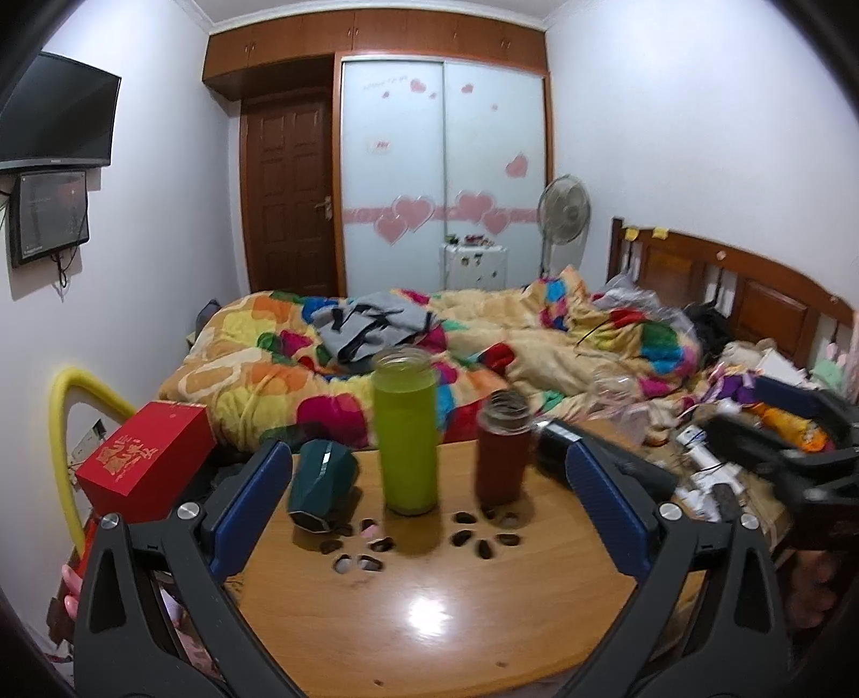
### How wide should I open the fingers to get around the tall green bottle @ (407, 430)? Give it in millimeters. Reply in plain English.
Around 58 mm across.

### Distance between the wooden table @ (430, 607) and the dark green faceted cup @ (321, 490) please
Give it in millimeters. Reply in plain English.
Close to 155 mm.

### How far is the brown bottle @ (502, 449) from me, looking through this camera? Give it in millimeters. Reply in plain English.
308 mm from the camera.

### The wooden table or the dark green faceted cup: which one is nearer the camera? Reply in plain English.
The wooden table is nearer the lens.

